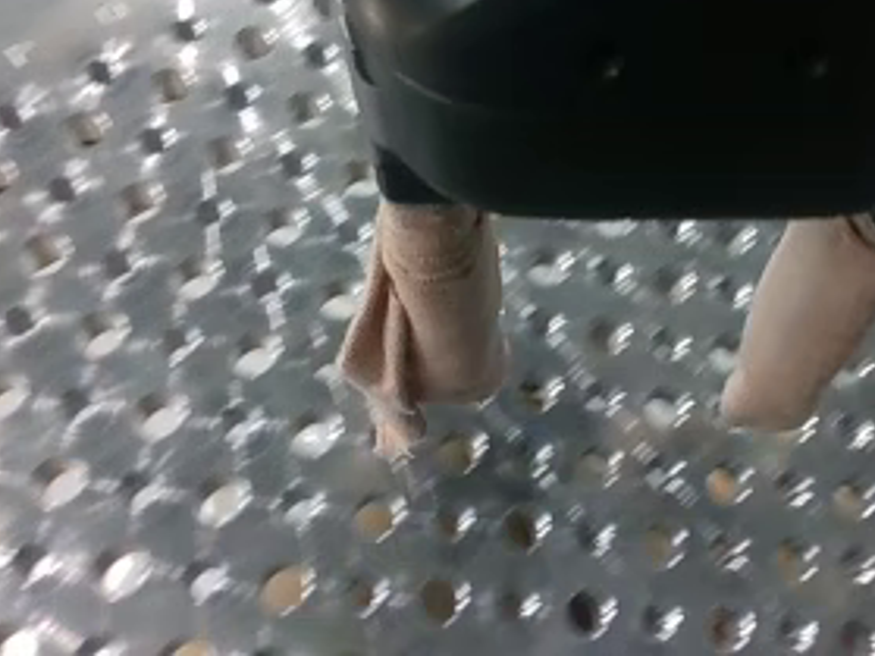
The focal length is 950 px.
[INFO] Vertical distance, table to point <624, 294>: 0.0 inches
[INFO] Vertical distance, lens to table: 7.4 inches
